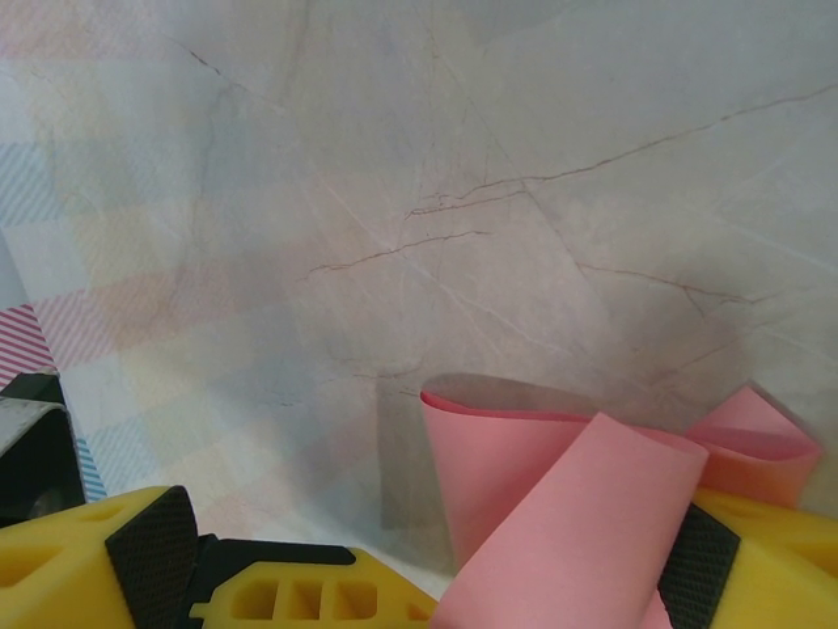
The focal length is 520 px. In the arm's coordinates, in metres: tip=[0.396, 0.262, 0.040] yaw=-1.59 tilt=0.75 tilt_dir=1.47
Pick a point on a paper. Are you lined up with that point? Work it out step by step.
Paper: pixel (566, 505)
Where the gripper would land if lowered straight down: (502, 444)
Gap right in the picture ≈ 0.020 m
Gap up in the picture ≈ 0.002 m
Picture right, in the arm's axes = (cos(yaw), sin(yaw)) = (cos(-1.59), sin(-1.59)) = (-0.019, -1.000)
Picture up, in the arm's axes = (-sin(yaw), cos(yaw)) = (1.000, -0.019)
Move = gap right × picture right + gap up × picture up = 0.020 × (-0.019, -1.000) + 0.002 × (1.000, -0.019) = (0.002, -0.020) m
New position = tip + move = (0.396, 0.262) + (0.002, -0.020) = (0.398, 0.242) m
Length of the move = √(0.002² + (-0.020)²) = 0.02010 m
Lined up (within 0.02 m)? 0.02010 ≥ 0.02, so no
